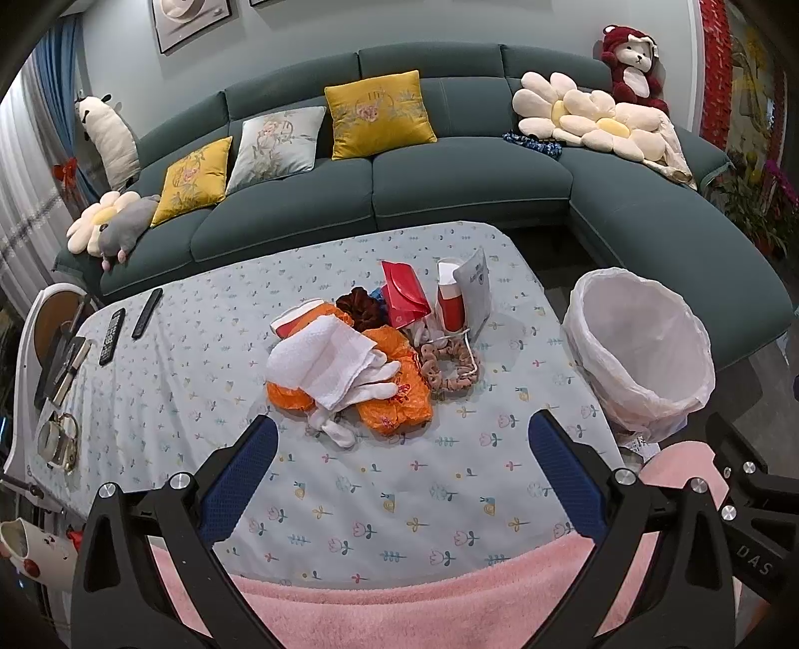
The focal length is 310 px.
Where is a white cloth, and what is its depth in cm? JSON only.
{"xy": [323, 359], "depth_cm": 33.0}
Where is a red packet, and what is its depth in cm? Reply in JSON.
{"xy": [403, 294], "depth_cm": 36.4}
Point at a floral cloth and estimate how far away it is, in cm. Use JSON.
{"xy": [450, 496], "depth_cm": 26.1}
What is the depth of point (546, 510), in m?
0.23
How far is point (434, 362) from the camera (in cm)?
33.8
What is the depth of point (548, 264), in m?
1.12
